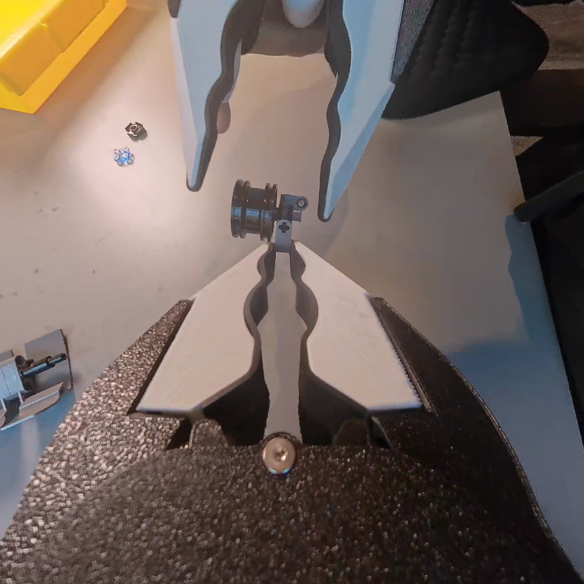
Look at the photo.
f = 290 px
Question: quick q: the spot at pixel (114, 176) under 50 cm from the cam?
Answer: Yes

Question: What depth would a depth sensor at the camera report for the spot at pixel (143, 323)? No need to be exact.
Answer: 19 cm

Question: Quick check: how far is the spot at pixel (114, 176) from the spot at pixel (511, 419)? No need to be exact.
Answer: 32 cm

